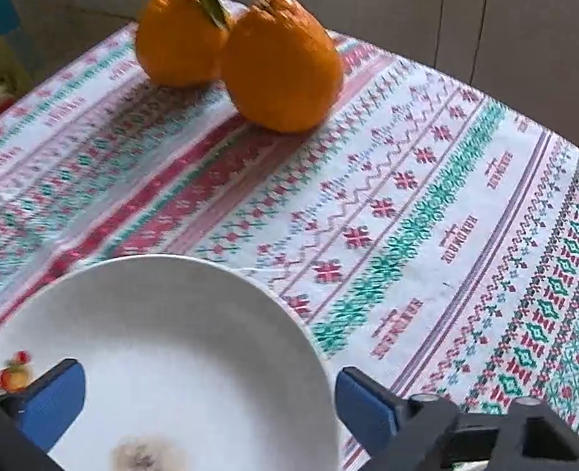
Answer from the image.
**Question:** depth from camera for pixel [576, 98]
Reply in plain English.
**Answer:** Around 760 mm.

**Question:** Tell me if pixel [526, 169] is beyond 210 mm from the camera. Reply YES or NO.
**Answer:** YES

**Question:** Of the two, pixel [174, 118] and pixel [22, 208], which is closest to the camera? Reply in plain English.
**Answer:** Pixel [22, 208] is closest.

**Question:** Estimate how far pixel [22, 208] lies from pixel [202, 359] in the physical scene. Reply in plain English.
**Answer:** 182 mm

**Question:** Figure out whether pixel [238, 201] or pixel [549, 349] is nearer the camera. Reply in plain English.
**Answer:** That's pixel [549, 349].

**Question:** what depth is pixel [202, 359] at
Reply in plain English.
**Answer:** It's 224 mm away.

